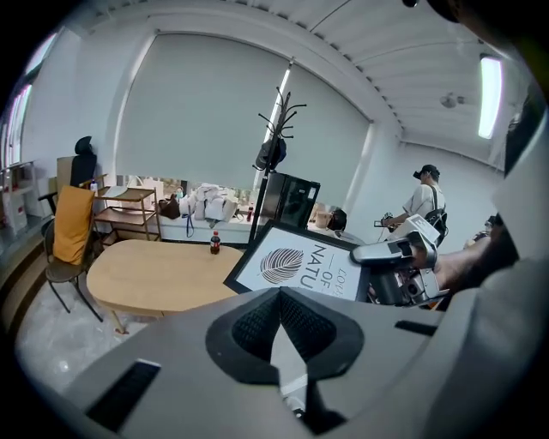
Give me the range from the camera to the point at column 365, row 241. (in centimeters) 202.0 cm, roughly.
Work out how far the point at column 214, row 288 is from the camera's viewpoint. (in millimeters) About 571 mm from the camera.
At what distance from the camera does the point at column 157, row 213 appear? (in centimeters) Around 100.8 cm.
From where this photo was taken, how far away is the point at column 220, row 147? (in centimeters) The camera is 124.5 cm from the point at column 220, row 147.
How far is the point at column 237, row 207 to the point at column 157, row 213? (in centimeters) Just about 86.4 cm.
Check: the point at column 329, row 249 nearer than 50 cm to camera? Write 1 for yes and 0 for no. 1
